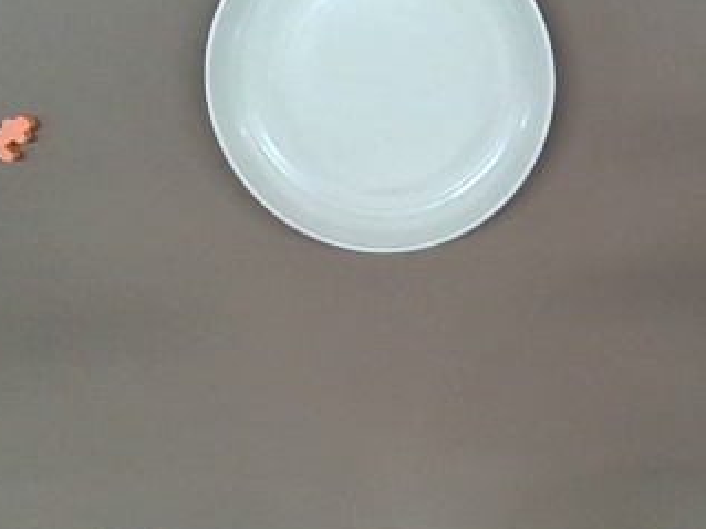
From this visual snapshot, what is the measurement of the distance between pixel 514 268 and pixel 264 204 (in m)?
0.161

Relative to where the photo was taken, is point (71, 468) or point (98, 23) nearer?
point (98, 23)

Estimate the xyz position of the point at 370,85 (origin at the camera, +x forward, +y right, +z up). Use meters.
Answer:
(0.507, 0.011, 0.106)

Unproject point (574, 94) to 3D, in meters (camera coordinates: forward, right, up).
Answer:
(0.499, 0.132, 0.102)

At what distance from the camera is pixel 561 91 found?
49.9 centimetres

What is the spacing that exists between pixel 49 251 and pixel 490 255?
0.281 meters

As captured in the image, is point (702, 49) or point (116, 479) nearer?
point (702, 49)

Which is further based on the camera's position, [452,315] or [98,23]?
[452,315]

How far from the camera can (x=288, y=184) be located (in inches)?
20.79

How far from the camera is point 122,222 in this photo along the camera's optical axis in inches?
22.13

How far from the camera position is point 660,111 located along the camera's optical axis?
0.496 m

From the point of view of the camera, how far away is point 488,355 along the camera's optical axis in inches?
22.29

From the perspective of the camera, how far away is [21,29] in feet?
1.722

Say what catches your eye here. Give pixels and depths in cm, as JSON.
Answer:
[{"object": "beige plate", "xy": [379, 80], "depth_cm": 50.5}]

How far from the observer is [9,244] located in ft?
1.890

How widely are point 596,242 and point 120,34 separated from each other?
1.028 feet

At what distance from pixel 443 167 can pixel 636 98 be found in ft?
0.404

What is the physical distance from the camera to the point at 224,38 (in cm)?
49.2
